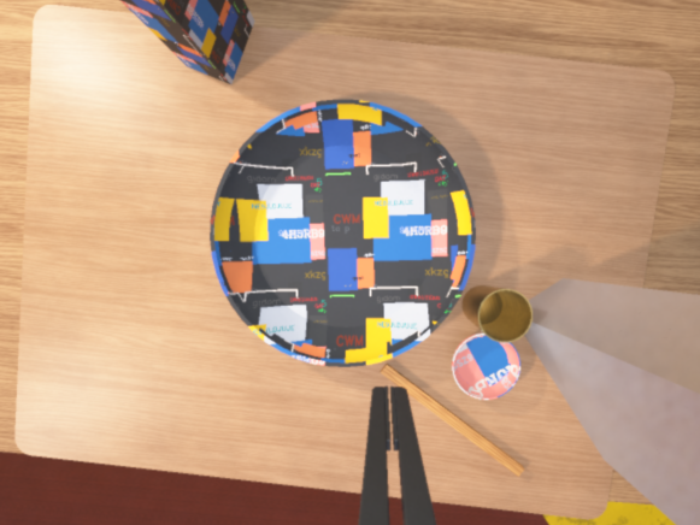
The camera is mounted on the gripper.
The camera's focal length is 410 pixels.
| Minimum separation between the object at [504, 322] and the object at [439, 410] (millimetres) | 78 |
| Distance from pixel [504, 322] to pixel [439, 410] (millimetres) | 101 |
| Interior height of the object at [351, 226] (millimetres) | 27 |
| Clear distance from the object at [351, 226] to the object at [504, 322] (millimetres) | 9 |
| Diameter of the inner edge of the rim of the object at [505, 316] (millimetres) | 39 |
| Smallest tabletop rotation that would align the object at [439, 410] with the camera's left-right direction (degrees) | 37 |
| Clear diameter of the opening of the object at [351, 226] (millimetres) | 217 |
